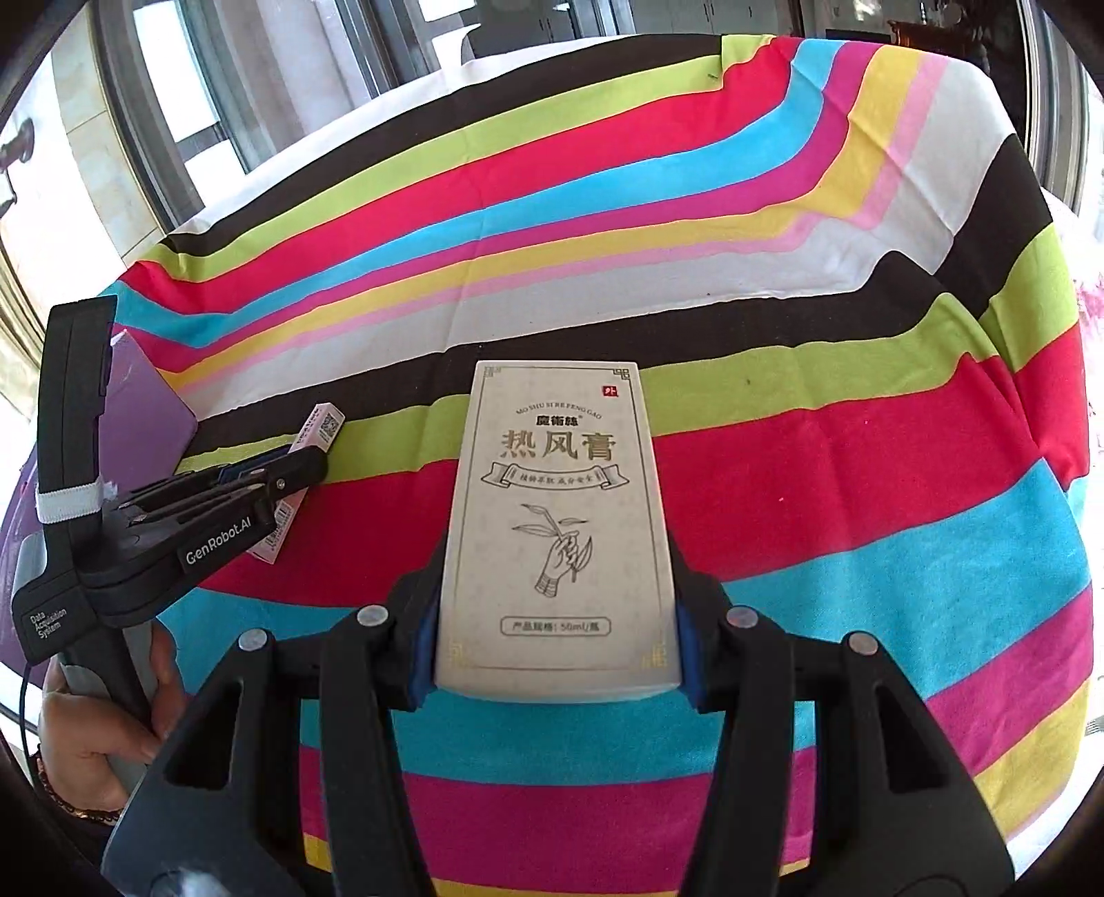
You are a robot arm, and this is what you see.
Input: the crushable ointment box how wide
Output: Side to side, the width of the crushable ointment box is about 5.0 centimeters.
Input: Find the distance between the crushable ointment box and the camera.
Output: The camera sees the crushable ointment box at a depth of 9.7 centimeters.
